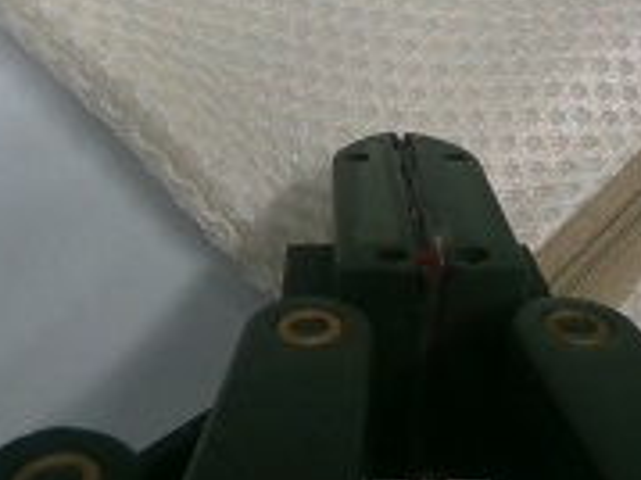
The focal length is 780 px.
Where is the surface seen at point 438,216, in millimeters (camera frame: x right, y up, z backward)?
(12, 3, -82)

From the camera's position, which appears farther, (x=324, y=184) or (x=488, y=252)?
(x=324, y=184)

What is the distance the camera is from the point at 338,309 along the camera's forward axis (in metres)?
0.073

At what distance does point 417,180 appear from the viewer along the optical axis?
0.089m

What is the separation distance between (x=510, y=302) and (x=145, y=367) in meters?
0.052

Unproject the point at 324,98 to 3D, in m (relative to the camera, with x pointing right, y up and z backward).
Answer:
(0.001, 0.022, -0.119)

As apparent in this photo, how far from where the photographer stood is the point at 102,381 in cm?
10.3

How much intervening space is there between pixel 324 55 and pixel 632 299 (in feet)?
0.189

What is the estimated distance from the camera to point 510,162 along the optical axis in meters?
0.106

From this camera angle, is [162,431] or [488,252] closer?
[488,252]

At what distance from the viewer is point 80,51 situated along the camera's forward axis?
0.111 m

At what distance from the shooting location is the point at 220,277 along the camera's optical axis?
109 mm

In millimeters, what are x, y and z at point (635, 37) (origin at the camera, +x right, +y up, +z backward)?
(51, 33, -123)

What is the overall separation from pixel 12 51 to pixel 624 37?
0.315 ft

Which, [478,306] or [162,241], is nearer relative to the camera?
[478,306]

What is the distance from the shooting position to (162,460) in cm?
6.5

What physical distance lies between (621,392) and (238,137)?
63 mm

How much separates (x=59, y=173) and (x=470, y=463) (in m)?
0.069

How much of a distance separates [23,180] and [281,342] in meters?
0.059

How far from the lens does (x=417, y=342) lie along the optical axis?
76 millimetres

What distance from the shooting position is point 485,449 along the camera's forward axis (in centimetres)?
7.9
